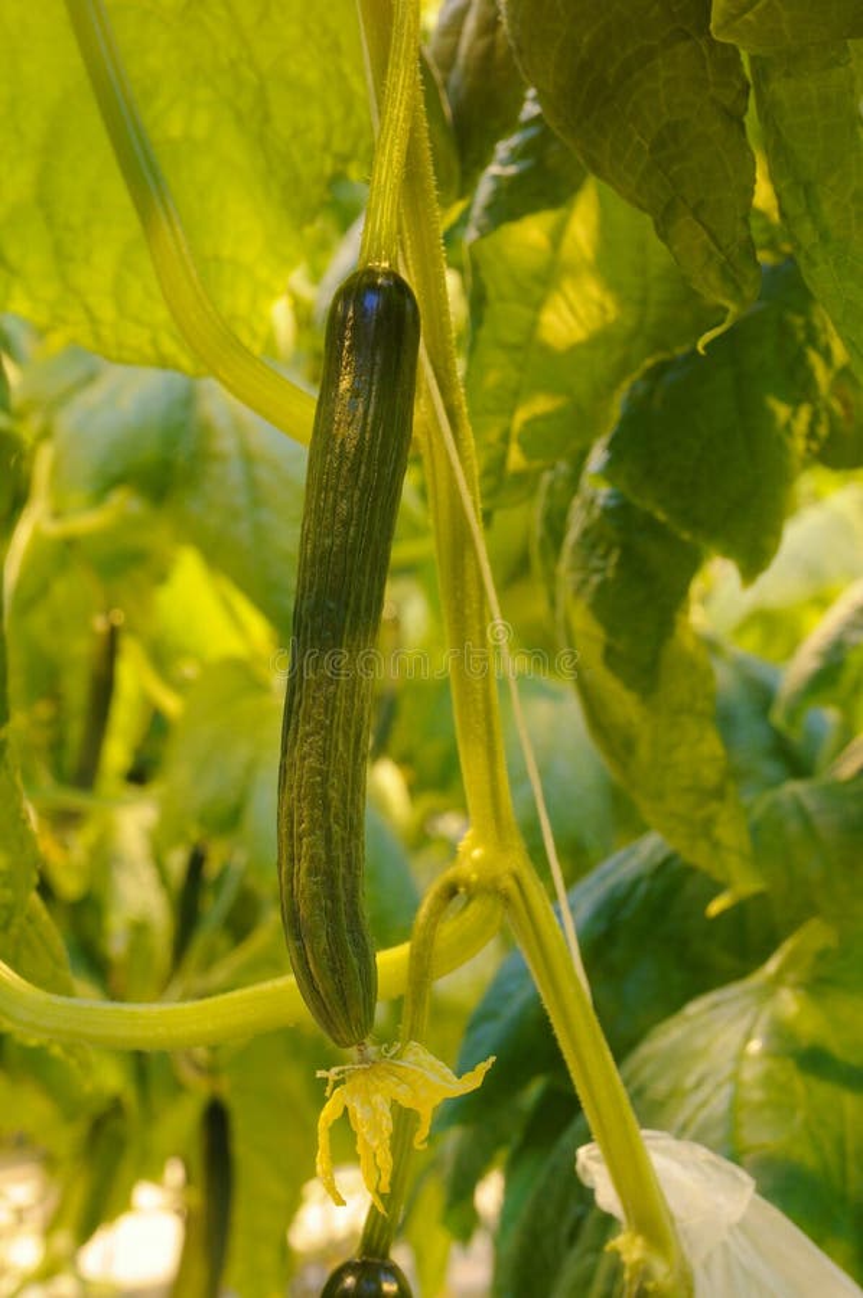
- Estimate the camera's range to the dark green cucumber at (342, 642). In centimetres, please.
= 66.4
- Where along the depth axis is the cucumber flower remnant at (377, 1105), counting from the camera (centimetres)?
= 68.6
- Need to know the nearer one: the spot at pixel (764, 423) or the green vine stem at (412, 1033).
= green vine stem at (412, 1033)
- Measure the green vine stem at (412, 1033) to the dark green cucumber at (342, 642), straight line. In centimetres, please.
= 12.4
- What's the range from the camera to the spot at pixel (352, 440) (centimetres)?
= 66.9
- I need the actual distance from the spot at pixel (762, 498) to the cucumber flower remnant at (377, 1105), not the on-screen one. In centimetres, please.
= 40.3
